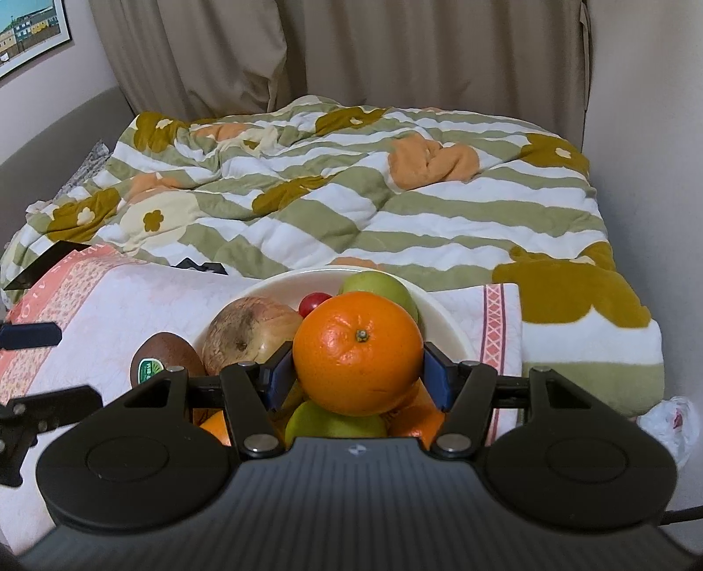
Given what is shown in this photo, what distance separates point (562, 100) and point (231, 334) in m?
1.314

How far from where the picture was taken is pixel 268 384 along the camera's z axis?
0.097 m

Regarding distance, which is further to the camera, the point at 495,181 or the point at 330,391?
the point at 495,181

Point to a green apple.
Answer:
[382,285]

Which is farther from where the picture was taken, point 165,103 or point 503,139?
point 165,103

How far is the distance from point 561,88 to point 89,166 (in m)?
2.010

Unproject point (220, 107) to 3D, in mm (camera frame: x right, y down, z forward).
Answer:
(-606, -730, 1258)

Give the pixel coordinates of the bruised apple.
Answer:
(250, 334)

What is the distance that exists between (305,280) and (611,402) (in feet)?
1.171

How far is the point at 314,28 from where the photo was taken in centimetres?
100.0

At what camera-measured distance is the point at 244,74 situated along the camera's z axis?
1141 millimetres

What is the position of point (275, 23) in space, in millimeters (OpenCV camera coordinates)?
(-296, -912, 937)

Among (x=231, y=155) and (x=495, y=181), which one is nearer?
(x=495, y=181)

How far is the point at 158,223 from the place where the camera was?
2.432 feet

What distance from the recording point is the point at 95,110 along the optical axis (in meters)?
1.117

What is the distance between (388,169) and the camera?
69.6cm

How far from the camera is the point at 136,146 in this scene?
3.227ft

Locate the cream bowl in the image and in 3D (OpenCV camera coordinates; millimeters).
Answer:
[443,325], at (57, 35, 204)

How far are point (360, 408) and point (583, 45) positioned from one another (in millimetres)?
1208

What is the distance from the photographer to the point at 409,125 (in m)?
0.894
